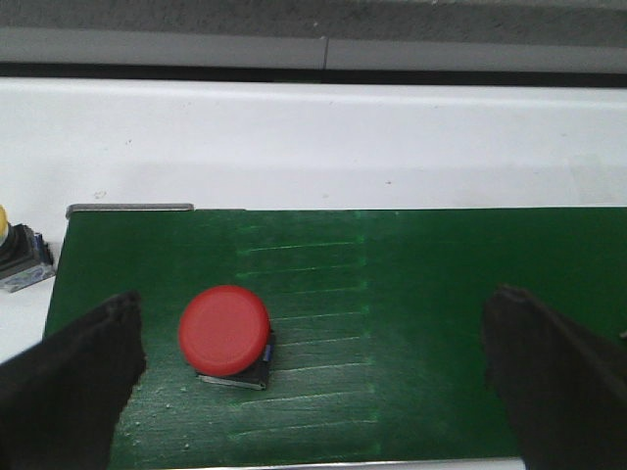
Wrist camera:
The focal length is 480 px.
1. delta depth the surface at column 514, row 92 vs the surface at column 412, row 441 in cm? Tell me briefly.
Roughly 19.2 cm.
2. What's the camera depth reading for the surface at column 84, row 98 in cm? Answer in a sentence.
I'd say 42.3 cm.
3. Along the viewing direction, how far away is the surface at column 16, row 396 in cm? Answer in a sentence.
The surface at column 16, row 396 sits about 6.4 cm away.
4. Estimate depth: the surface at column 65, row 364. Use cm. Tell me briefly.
Roughly 7.4 cm.
